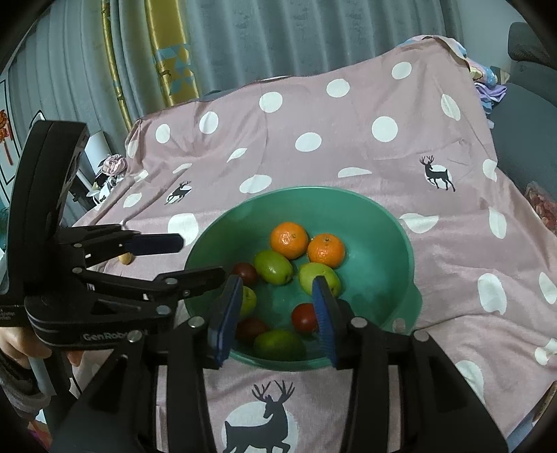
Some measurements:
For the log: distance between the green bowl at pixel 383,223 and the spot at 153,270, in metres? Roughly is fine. 0.33 m.
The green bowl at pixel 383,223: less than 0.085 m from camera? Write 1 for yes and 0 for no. 0
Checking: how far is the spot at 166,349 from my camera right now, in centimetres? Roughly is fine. 6 cm.
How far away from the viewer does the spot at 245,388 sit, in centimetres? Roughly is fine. 15 cm.
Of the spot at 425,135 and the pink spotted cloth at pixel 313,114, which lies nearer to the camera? The spot at 425,135.
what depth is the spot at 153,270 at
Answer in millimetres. 299 mm.
